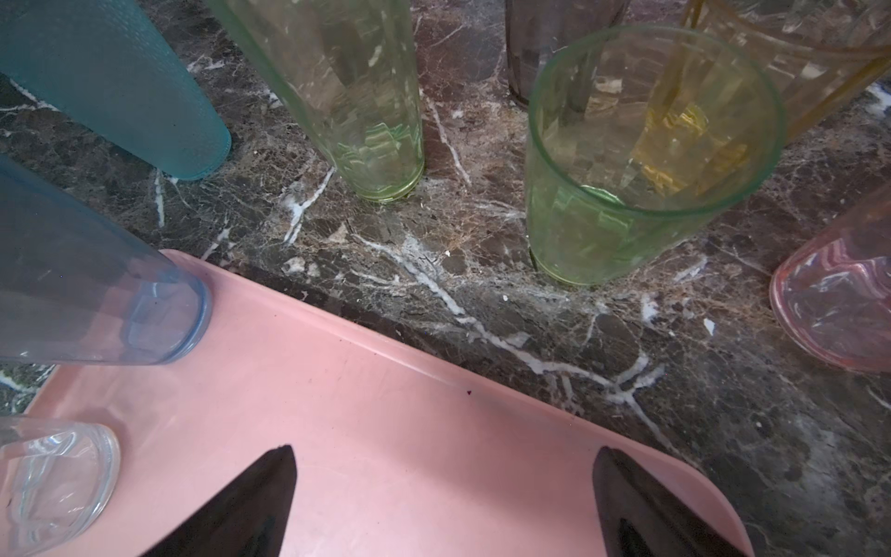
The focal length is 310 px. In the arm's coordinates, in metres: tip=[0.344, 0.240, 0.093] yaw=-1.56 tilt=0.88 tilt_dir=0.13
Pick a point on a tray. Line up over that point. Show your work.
Tray: pixel (441, 465)
Spot straight below the gripper: (459, 450)
Offset right in the image ≈ -0.010 m
Offset up in the image ≈ -0.007 m
Image right, in the arm's axes = (cos(yaw), sin(yaw)) = (cos(-1.56), sin(-1.56)) = (0.011, -1.000)
Image up, in the arm's axes = (-sin(yaw), cos(yaw)) = (1.000, 0.011)
Move = offset right × image right + offset up × image up = -0.010 × (0.011, -1.000) + (-0.007) × (1.000, 0.011) = (-0.007, 0.010) m
Goal = tip + move = (0.344, 0.240) + (-0.007, 0.010) = (0.337, 0.250) m
Length of the move = √((-0.007)² + 0.010²) = 0.012 m
Already lined up (within 0.02 m)? 0.012 < 0.02, so yes
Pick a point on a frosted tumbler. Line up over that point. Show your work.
Frosted tumbler: pixel (97, 300)
Spot straight below the gripper: (459, 450)
Offset right in the image ≈ -0.162 m
Offset up in the image ≈ 0.063 m
Image right, in the arm's axes = (cos(yaw), sin(yaw)) = (cos(-1.56), sin(-1.56)) = (0.011, -1.000)
Image up, in the arm's axes = (-sin(yaw), cos(yaw)) = (1.000, 0.011)
Move = offset right × image right + offset up × image up = -0.162 × (0.011, -1.000) + 0.063 × (1.000, 0.011) = (0.061, 0.163) m
Goal = tip + move = (0.344, 0.240) + (0.061, 0.163) = (0.405, 0.403) m
Length of the move = √(0.061² + 0.163²) = 0.174 m
Already lined up (within 0.02 m)? 0.174 ≥ 0.02, so no
